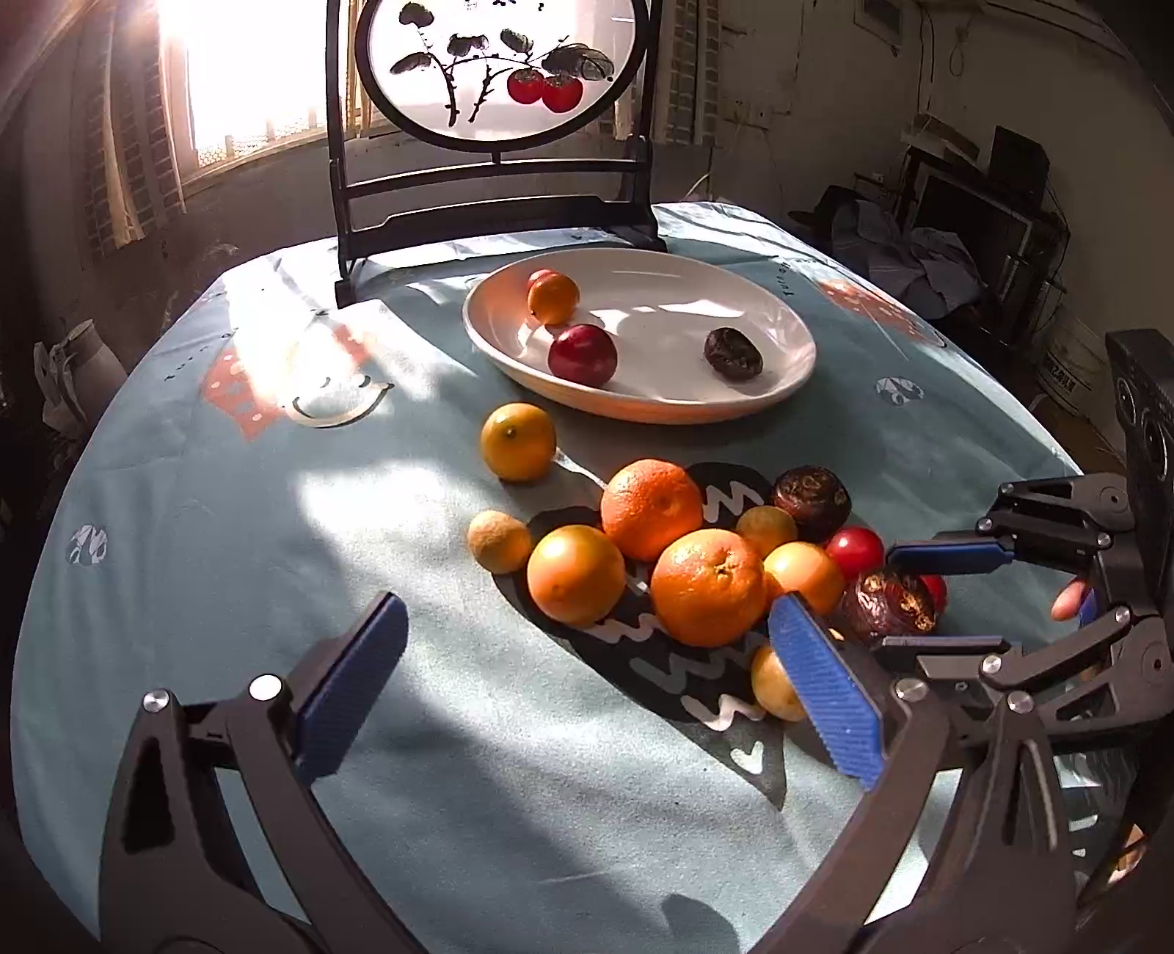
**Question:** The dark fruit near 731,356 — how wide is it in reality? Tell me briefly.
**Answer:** Just about 0.040 meters.

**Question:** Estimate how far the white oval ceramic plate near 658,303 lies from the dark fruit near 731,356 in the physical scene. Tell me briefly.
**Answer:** Looks like 0.126 meters.

